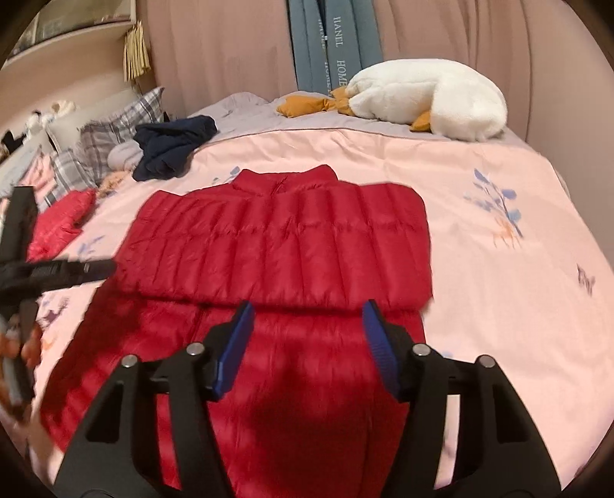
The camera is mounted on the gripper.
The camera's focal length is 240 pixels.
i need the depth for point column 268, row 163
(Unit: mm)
It's about 545 millimeters away.

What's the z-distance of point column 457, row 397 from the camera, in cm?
Approximately 13.2 centimeters.

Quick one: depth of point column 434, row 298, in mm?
Around 214 millimeters.

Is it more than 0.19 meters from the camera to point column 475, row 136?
Yes

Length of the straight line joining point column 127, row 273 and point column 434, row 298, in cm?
Estimated: 37.9 centimeters.

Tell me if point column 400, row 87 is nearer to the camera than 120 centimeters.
Yes

